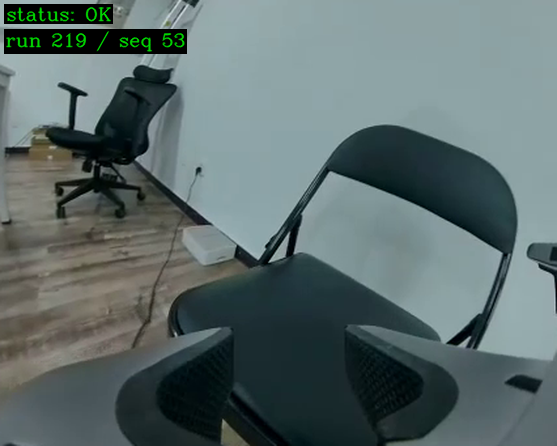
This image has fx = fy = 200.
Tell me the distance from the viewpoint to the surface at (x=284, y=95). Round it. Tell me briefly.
The camera depth at the surface at (x=284, y=95) is 84 cm.
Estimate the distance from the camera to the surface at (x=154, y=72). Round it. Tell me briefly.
The surface at (x=154, y=72) sits 127 cm from the camera.
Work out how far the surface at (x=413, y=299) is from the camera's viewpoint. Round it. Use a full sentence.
The surface at (x=413, y=299) has a depth from the camera of 57 cm.
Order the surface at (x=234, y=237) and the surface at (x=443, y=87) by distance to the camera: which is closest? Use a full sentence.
Out of the surface at (x=234, y=237) and the surface at (x=443, y=87), closest to the camera is the surface at (x=443, y=87).
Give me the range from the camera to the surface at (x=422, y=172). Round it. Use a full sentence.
The surface at (x=422, y=172) has a depth from the camera of 35 cm.
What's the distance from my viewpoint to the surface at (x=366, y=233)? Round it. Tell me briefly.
The surface at (x=366, y=233) sits 67 cm from the camera.
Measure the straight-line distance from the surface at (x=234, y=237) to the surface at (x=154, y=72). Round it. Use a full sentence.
The straight-line distance between the surface at (x=234, y=237) and the surface at (x=154, y=72) is 154 cm.
